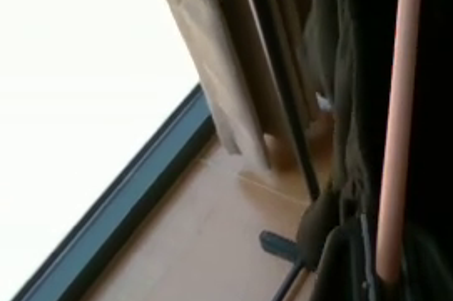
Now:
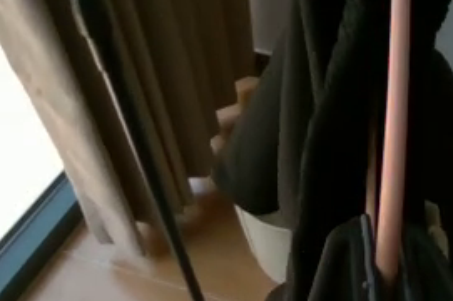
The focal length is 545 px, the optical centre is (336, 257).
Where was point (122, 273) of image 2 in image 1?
[249, 184]
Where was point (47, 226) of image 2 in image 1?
[187, 133]
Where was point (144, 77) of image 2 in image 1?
out of view
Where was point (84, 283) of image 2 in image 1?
[215, 191]
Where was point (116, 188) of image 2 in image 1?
[249, 99]
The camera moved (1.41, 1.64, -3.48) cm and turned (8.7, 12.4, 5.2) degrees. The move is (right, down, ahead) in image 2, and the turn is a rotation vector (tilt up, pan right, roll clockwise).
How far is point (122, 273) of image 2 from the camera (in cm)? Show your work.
Same point in image 1: (249, 184)
Lens distortion: small
With the camera's turn undone = (249, 184) rotated by (-8.7, -12.4, -5.2) degrees = (120, 280)
Disparity in y = 280 - 273 = 7 px, too small to triangulate
Estimated depth ≈ 135.1 cm
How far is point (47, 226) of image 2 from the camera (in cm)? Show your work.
Same point in image 1: (187, 133)
Lens distortion: small
With the camera's turn undone = (187, 133) rotated by (-8.7, -12.4, -5.2) degrees = (47, 231)
Disparity in y = 231 - 226 = 5 px, too small to triangulate
Estimated depth ≈ 140.7 cm
